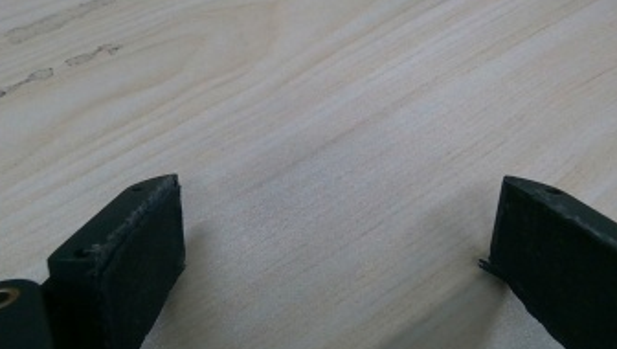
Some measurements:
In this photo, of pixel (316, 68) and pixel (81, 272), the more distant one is pixel (316, 68).
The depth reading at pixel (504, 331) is 10.0 centimetres.
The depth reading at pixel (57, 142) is 12.4 centimetres.
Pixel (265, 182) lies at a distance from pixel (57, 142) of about 6.8 centimetres.
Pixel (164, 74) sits 13.7 centimetres from the camera.
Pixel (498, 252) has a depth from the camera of 10.1 centimetres.
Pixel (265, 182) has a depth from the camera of 11.8 centimetres.
